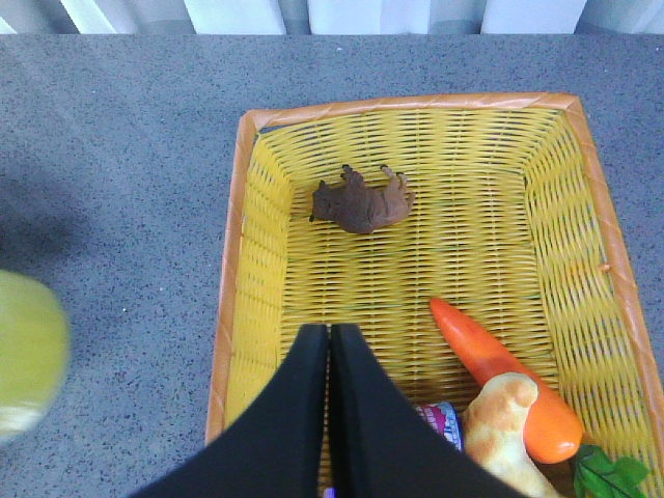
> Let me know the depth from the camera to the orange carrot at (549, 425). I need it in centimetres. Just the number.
34.0
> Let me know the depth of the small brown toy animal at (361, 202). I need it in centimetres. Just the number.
43.5
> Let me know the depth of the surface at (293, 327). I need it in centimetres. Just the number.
41.9
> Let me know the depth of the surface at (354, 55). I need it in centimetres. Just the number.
54.3
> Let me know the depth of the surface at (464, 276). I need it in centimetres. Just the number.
42.7
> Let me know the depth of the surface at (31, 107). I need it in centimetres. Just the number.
53.9
